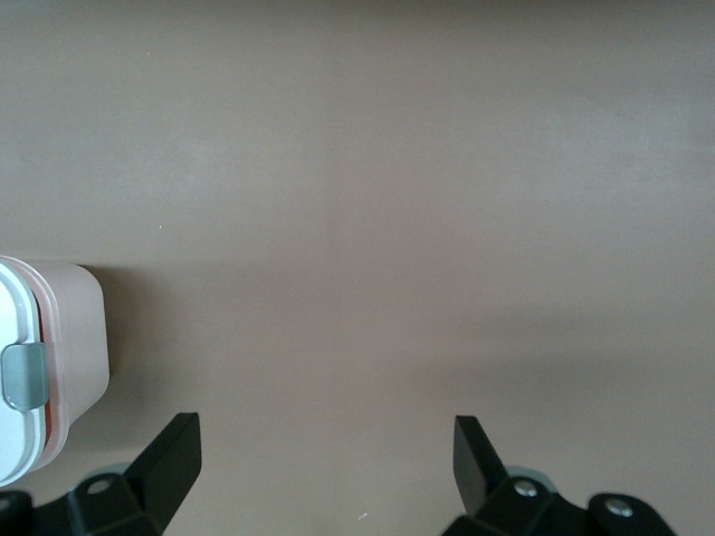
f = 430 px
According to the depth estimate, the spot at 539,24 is 55 centimeters from the camera.
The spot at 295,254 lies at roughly 57 centimeters from the camera.
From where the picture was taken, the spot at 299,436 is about 60 centimeters away.
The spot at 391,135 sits 56 centimeters from the camera.
